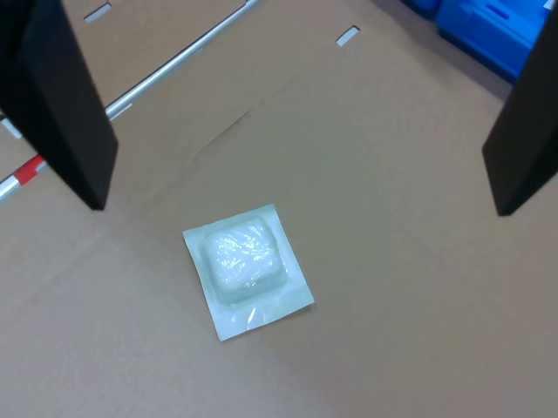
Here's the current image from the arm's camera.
So how far away from us is the point at column 282, row 175 in this picture? (Unit: millimetres)
=> The point at column 282, row 175 sits about 433 millimeters away.
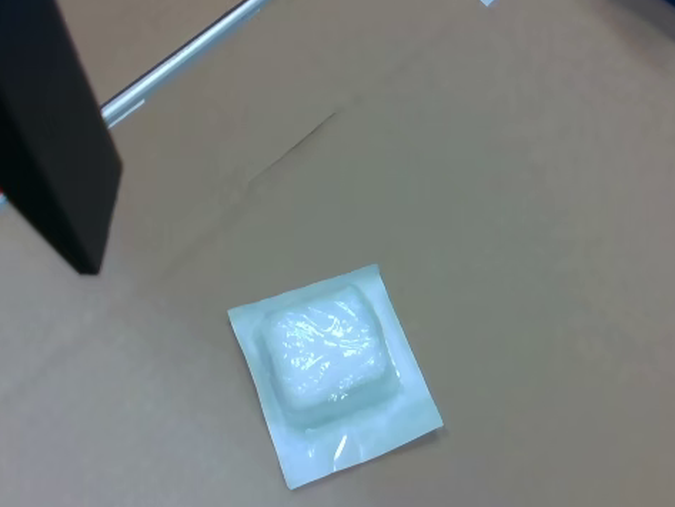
So how far away from us is the point at column 447, row 110 in this picture? (Unit: millimetres)
=> The point at column 447, row 110 sits about 457 millimeters away.
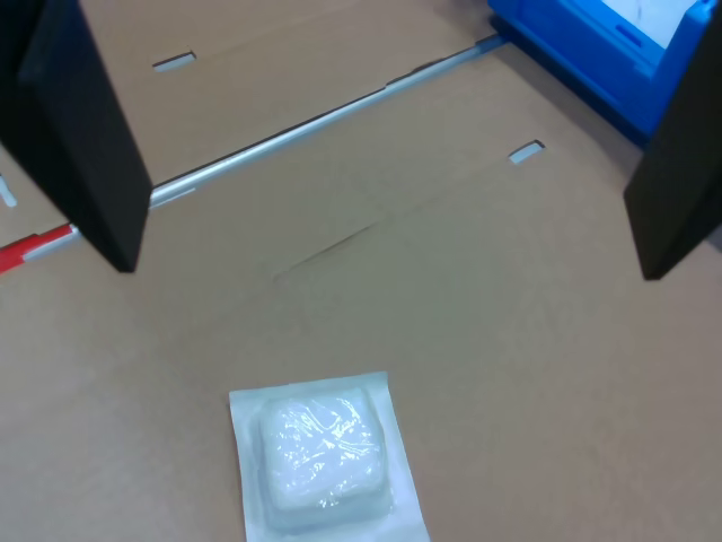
So how far away from us is the point at column 578, row 461 in this picture? (Unit: millimetres)
=> The point at column 578, row 461 sits about 322 millimeters away.
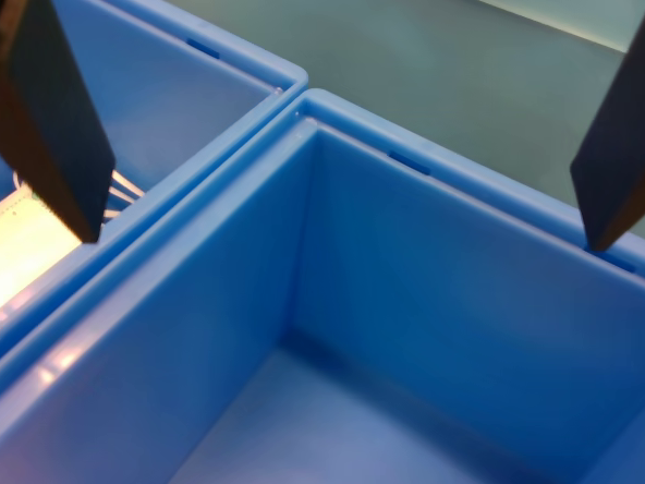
So how far away from us is the point at column 270, row 295 in this picture? (Unit: millimetres)
=> The point at column 270, row 295 sits about 272 millimeters away.
